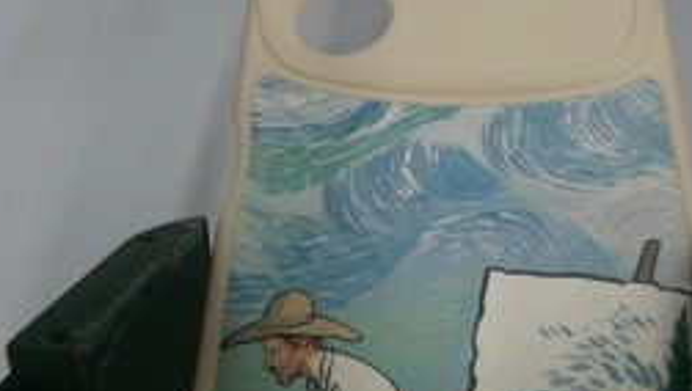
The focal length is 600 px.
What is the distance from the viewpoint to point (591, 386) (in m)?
0.073

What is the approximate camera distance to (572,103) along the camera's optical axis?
0.091 m

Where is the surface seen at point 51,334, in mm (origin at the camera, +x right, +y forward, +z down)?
(-30, 64, 14)

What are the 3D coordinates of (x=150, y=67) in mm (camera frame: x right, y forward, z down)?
(-74, 239, -49)

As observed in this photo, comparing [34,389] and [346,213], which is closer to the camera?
[34,389]

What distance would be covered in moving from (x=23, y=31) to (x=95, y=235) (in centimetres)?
9.8

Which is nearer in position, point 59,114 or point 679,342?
point 679,342

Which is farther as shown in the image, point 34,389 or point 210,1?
point 210,1

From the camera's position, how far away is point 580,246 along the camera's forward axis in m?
0.081

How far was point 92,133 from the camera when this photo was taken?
0.227 metres

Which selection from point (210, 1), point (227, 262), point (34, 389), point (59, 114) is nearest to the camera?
point (34, 389)

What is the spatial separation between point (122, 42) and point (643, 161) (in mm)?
213

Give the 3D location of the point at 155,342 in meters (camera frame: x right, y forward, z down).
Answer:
(-0.023, 0.074, 0.018)

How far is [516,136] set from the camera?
8.9 cm

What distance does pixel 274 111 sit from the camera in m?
0.095

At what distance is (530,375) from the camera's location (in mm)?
75

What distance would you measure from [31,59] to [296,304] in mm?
209

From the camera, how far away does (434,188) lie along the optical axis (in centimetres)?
8.7

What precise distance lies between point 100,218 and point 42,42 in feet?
0.276

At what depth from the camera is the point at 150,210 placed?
21.2 cm

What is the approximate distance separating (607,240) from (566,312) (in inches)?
0.49

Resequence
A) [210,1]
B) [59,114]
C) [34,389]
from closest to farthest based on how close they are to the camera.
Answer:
[34,389]
[59,114]
[210,1]
